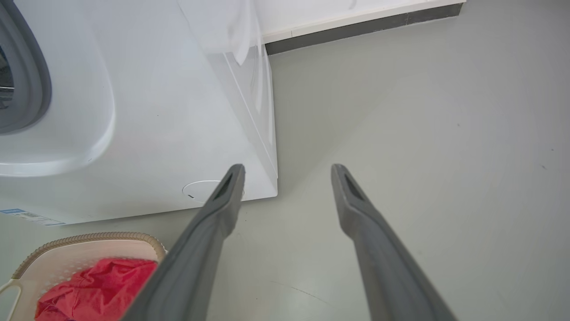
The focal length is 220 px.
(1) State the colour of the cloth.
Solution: Red
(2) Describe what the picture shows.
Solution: Two grey gripper fingers reach over a grey floor, with a white front-loading washing machine at the left and a basket holding red cloth at the bottom left.
(3) Need depth of the surface at (241, 269) from the camera.
Solution: The distance between the lens and the surface at (241, 269) is 42.8 cm.
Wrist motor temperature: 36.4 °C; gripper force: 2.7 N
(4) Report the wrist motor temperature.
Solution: The wrist motor temperature is 36.4 °C.
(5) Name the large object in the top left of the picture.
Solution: A washing machine
